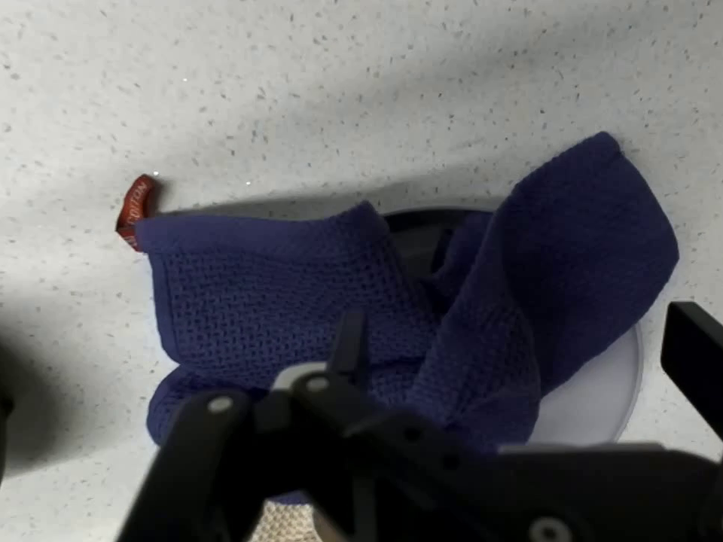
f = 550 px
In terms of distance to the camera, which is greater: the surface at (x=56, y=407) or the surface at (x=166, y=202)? the surface at (x=56, y=407)
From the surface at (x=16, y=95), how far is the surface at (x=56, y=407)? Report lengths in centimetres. 17.3 centimetres
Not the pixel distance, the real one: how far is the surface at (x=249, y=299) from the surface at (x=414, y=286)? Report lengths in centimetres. 8.0 centimetres
